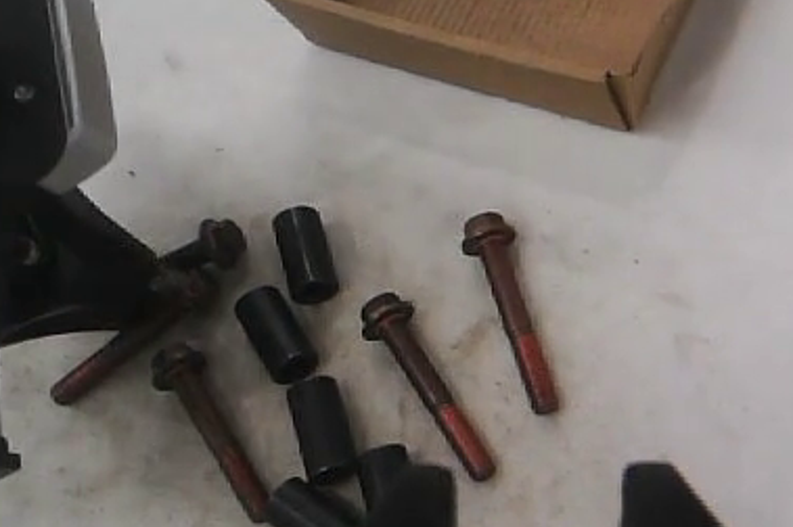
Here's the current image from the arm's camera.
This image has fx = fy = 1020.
- For a two-finger grasp, how wide is the loose black sleeves at (304,249)? No need to be exact. Tell me briefly.
- Something like 2 cm.
- Check the length of the loose black sleeves at (304,249). No need to be exact. Tell me briefly.
- Around 4 cm, longest side.
- depth of the loose black sleeves at (304,249)
No need to be exact. Tell me briefly.
- Depth: 38 cm.
